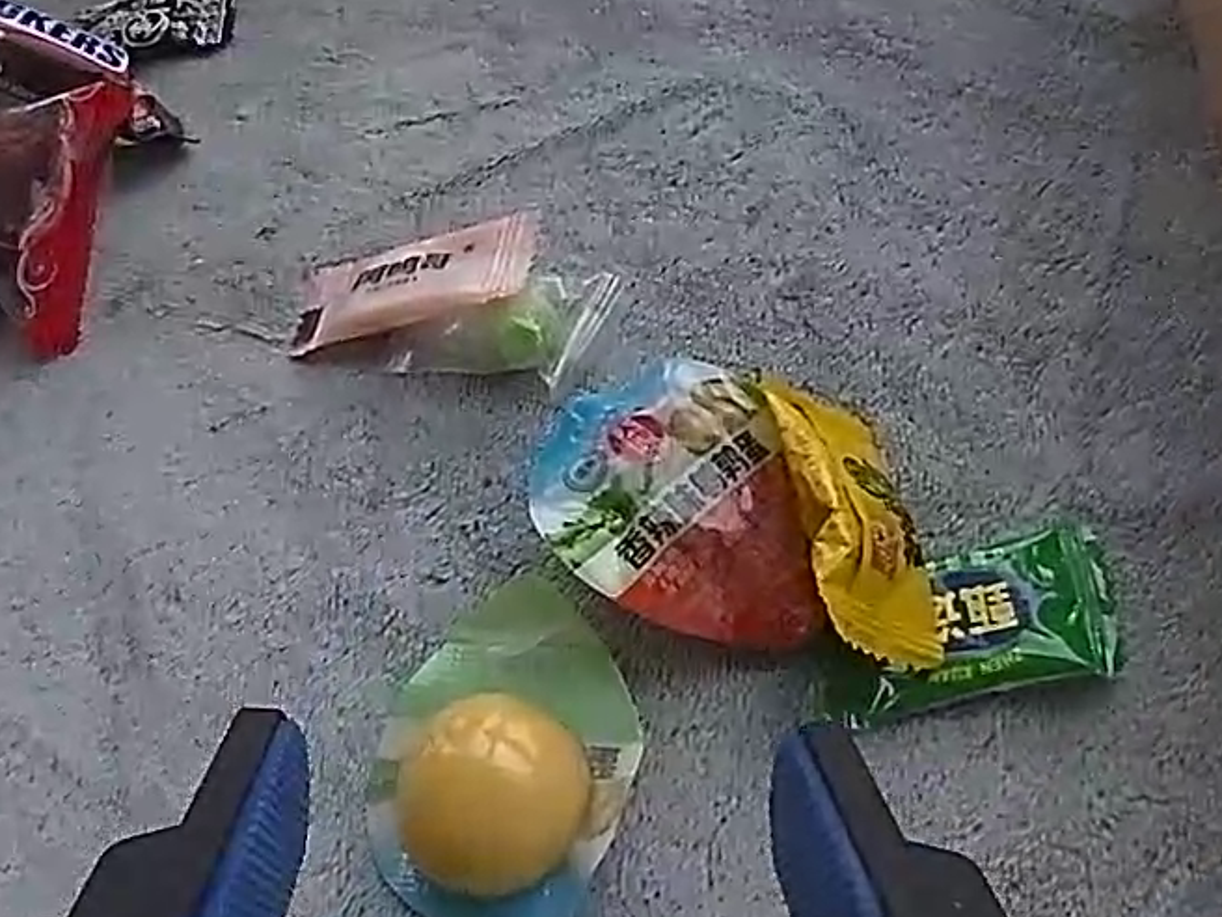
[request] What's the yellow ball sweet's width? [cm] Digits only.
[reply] 2.4
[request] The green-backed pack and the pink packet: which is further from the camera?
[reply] pink packet
